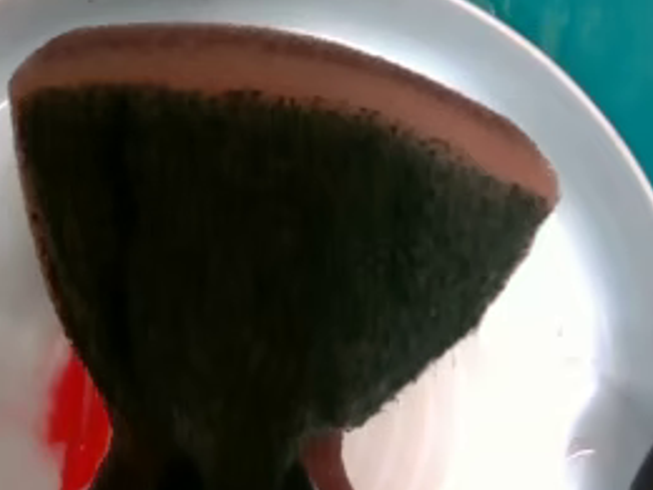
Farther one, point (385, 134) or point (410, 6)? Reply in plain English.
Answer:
Point (410, 6) is the farther one.
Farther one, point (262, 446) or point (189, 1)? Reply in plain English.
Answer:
Point (189, 1) is the farther one.
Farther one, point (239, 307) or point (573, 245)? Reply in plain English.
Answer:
Point (573, 245) is the farther one.
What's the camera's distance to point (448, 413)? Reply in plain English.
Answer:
18.5 centimeters or so.
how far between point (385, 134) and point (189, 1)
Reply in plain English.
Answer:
Just about 9.3 centimeters.
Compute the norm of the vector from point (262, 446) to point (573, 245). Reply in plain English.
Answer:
About 12.0 centimeters apart.
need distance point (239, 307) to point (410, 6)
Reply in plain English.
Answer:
It comes to 10.5 centimeters.
